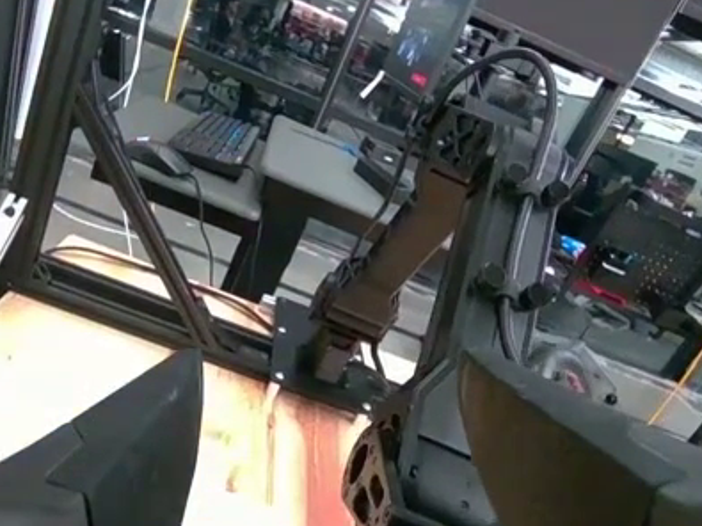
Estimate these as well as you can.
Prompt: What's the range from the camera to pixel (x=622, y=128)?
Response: 3.758 metres.

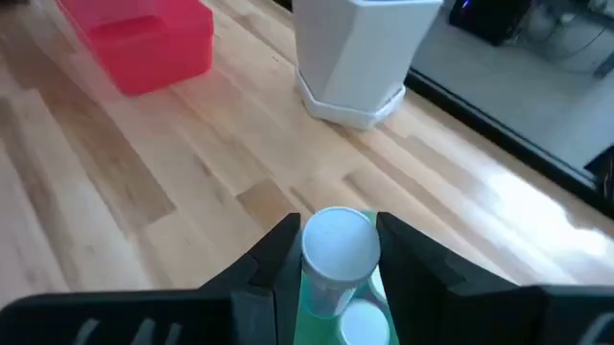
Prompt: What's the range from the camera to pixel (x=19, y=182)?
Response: 0.260 metres.

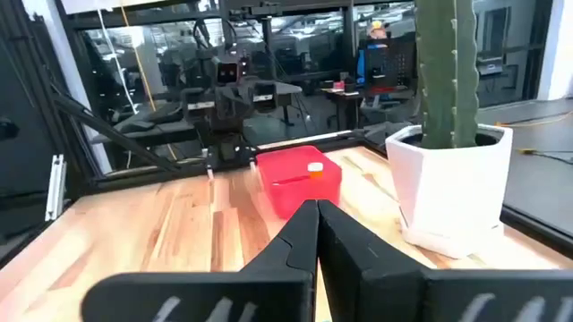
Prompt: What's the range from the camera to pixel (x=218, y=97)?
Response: 0.541 metres.

